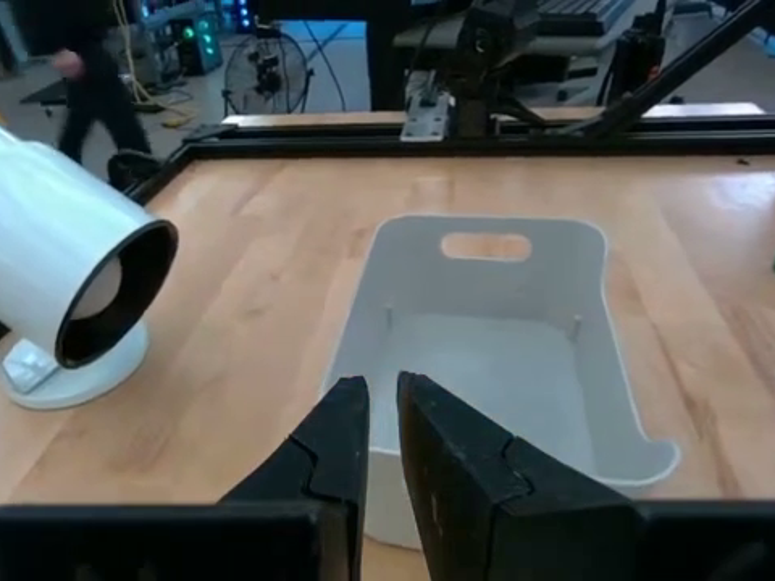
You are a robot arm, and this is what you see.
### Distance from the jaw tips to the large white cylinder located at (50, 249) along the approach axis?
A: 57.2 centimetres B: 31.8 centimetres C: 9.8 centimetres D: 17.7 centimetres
D

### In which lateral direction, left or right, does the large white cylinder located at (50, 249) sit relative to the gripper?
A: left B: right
A

